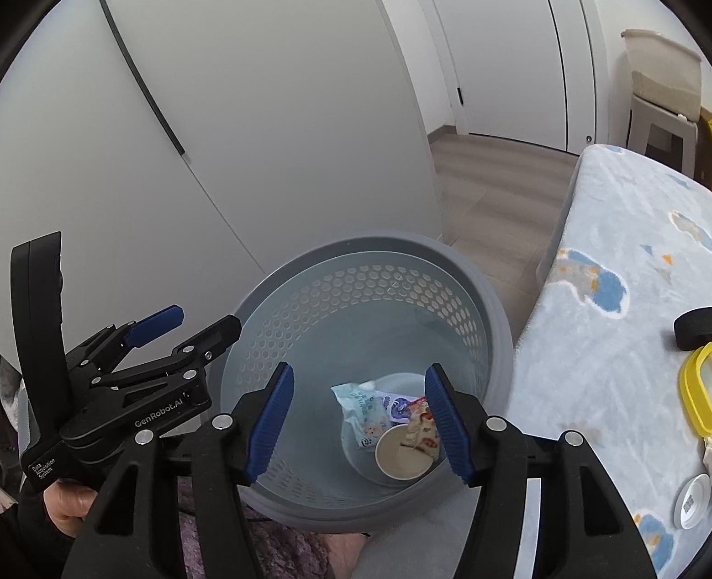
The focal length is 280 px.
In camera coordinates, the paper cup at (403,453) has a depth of 292 mm.
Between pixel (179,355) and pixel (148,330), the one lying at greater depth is pixel (148,330).
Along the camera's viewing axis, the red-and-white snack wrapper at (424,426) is 300 mm out.
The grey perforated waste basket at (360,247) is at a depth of 287 mm.
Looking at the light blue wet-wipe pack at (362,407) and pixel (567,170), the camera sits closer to the light blue wet-wipe pack at (362,407).
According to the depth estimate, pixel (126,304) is 342 mm from the camera.
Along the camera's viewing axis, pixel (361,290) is 327 mm out.
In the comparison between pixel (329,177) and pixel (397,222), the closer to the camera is pixel (329,177).
